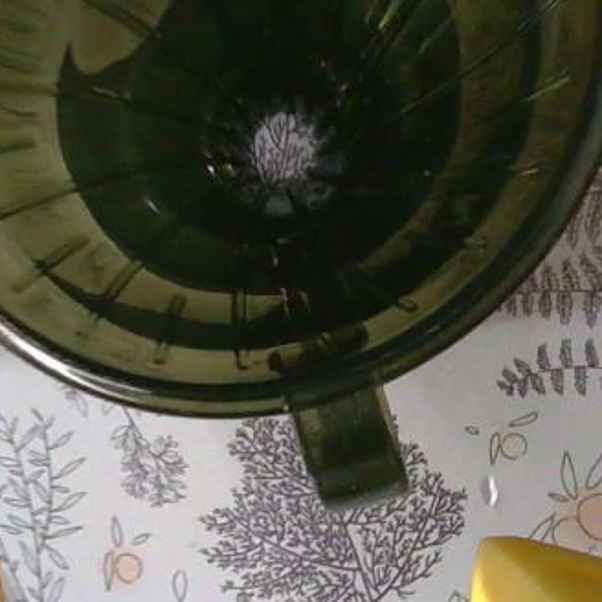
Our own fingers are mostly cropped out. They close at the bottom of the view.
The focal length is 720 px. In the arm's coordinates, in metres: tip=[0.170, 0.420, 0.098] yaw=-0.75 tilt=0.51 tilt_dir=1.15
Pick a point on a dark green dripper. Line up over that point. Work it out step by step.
Dark green dripper: pixel (250, 120)
Where the gripper would land: (293, 459)
Offset right in the picture ≈ -0.007 m
Offset up in the picture ≈ 0.082 m
Picture right, in the arm's axes = (cos(yaw), sin(yaw)) = (cos(-0.75), sin(-0.75)) = (0.732, -0.682)
Picture up, in the arm's axes = (-sin(yaw), cos(yaw)) = (0.682, 0.732)
Move = offset right × picture right + offset up × picture up = -0.007 × (0.732, -0.682) + 0.082 × (0.682, 0.732) = (0.051, 0.065) m
Target = tip + move = (0.170, 0.420) + (0.051, 0.065) = (0.221, 0.485) m
Length of the move = √(0.051² + 0.065²) = 0.083 m
Already lined up (within 0.02 m)? 0.083 ≥ 0.02, so no
